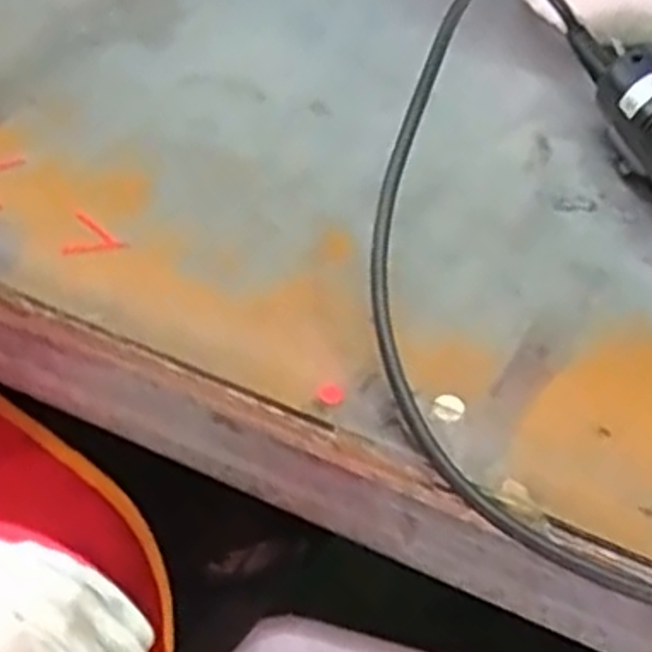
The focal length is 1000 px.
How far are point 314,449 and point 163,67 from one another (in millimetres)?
221

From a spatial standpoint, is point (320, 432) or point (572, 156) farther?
point (572, 156)

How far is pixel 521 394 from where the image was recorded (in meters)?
0.360

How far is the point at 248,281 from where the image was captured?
1.284ft

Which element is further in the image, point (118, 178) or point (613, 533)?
point (118, 178)

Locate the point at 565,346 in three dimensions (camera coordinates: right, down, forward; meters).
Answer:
(0.092, 0.008, 0.379)

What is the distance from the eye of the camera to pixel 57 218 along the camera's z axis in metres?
0.414

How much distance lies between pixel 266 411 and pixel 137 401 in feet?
0.203

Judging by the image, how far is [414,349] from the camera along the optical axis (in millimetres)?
365

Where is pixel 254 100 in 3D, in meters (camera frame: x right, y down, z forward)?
(-0.033, -0.104, 0.475)

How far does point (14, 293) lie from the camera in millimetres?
383

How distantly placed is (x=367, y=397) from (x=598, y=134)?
19.4 centimetres

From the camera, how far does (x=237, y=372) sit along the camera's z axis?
0.359m

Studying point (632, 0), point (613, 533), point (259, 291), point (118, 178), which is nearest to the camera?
point (613, 533)

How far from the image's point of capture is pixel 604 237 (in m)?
0.418

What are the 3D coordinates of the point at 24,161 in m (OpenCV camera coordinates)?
(-0.125, -0.068, 0.433)

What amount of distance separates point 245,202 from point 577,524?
0.195 metres

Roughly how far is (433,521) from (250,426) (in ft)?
0.246

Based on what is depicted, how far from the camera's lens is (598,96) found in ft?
1.522

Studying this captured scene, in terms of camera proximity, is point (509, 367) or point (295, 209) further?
point (295, 209)

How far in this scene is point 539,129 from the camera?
468 millimetres

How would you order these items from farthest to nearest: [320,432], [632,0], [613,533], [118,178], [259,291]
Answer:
1. [632,0]
2. [118,178]
3. [259,291]
4. [320,432]
5. [613,533]

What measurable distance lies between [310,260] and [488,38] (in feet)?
0.634
